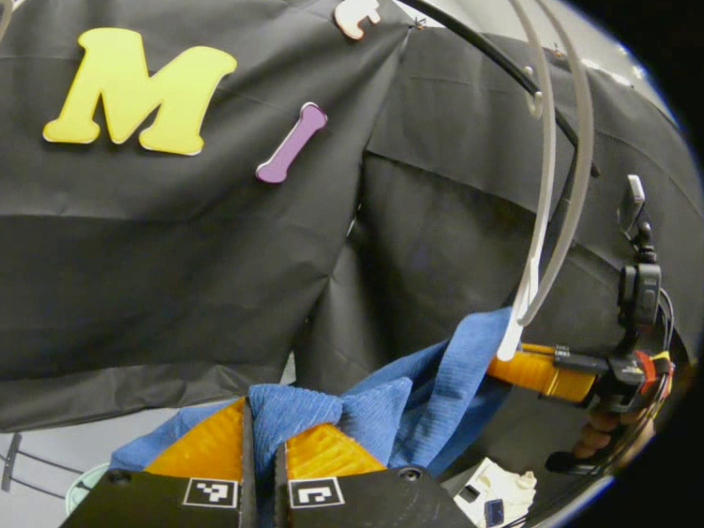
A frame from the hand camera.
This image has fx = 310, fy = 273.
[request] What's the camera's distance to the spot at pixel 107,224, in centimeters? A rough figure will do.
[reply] Approximately 43 centimeters.
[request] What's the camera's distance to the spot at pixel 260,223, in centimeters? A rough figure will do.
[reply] Approximately 76 centimeters.
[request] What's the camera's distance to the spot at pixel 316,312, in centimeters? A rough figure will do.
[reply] Approximately 115 centimeters.
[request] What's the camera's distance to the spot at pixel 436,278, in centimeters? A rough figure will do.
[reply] Approximately 89 centimeters.
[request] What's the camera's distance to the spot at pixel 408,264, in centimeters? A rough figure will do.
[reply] Approximately 94 centimeters.
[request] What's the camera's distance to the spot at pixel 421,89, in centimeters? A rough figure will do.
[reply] Approximately 80 centimeters.
